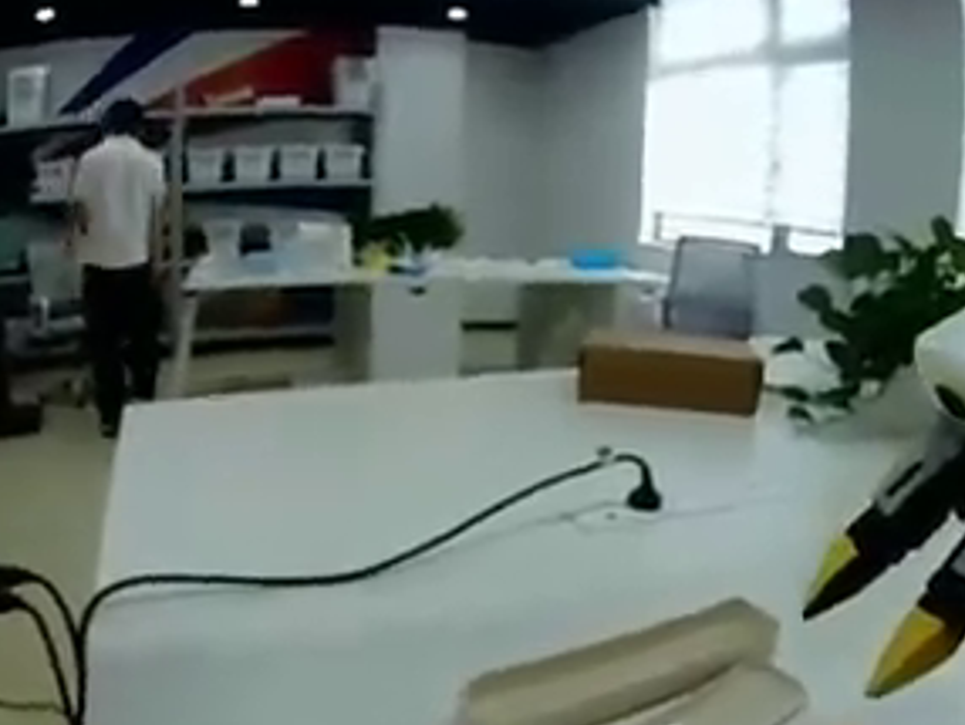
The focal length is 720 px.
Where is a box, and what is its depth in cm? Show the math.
Location: (636, 369)
Endpoints: (582, 362), (760, 379)
Size in the image = √((760 - 582)² + (379 - 362)²) = 179 px
True size ≈ 29.5 cm
Distance from the camera = focal length · true size / size in the image = 720 · 29.5 / 179 = 118.7 cm
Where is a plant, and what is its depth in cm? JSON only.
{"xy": [423, 230], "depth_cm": 337.0}
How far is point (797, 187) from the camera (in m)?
3.26
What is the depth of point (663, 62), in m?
4.14
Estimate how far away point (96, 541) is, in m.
2.23
